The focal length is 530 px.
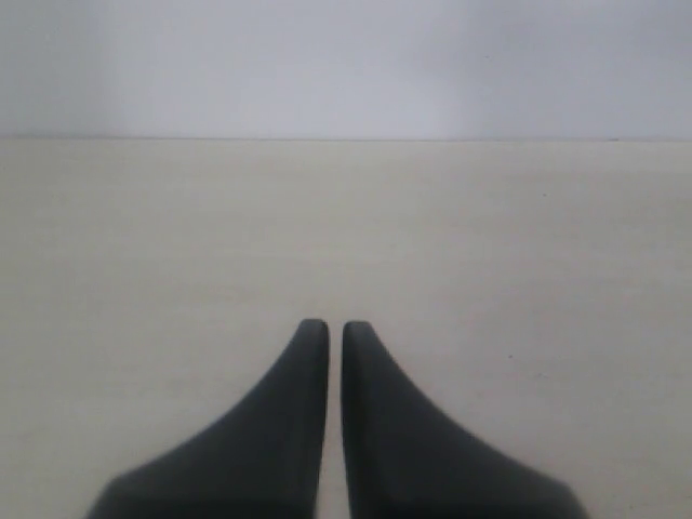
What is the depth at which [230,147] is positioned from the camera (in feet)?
1.965

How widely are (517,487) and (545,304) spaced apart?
0.361m

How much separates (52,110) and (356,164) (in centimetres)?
33.6

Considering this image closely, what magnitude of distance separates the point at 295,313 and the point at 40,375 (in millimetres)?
166

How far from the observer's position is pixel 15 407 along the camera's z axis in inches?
12.57

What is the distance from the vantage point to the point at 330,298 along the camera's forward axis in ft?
1.292

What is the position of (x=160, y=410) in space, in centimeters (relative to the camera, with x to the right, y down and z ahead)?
(-10.9, 10.4, 31.8)

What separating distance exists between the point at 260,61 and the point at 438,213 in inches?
9.68

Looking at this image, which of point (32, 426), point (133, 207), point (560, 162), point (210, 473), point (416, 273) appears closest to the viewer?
point (210, 473)

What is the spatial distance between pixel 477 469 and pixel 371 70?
0.539 meters

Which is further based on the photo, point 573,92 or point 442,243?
point 573,92

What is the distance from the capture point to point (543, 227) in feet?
1.547

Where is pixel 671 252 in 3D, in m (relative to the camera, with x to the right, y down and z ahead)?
(0.272, 0.014, 0.445)

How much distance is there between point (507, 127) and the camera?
23.63 inches

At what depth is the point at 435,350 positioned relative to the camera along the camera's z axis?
35.5 cm

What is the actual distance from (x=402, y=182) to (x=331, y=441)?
0.964 ft

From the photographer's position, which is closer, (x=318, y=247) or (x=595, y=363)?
(x=595, y=363)

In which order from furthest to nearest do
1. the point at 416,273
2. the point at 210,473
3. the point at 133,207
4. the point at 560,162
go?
the point at 560,162 > the point at 133,207 > the point at 416,273 > the point at 210,473

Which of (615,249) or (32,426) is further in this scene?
(615,249)

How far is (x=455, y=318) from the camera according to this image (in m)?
0.380

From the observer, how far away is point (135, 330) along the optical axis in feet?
1.213

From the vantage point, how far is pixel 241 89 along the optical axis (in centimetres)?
57.2

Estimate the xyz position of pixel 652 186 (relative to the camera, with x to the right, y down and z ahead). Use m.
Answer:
(0.306, -0.048, 0.534)
